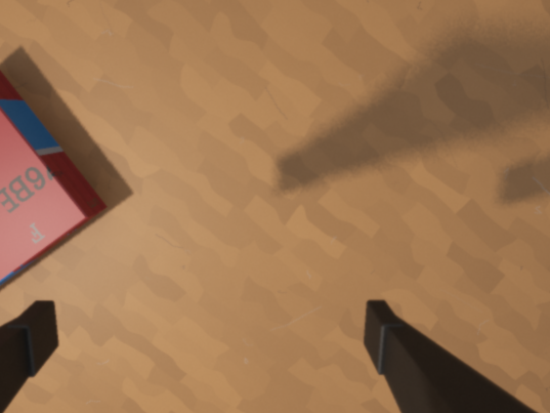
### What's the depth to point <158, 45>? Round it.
Point <158, 45> lies at roughly 20 cm from the camera.

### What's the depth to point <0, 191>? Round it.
Point <0, 191> lies at roughly 19 cm from the camera.

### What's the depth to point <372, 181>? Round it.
Point <372, 181> lies at roughly 21 cm from the camera.

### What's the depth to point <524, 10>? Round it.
Point <524, 10> lies at roughly 19 cm from the camera.

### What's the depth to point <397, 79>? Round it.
Point <397, 79> lies at roughly 20 cm from the camera.

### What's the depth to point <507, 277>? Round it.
Point <507, 277> lies at roughly 22 cm from the camera.

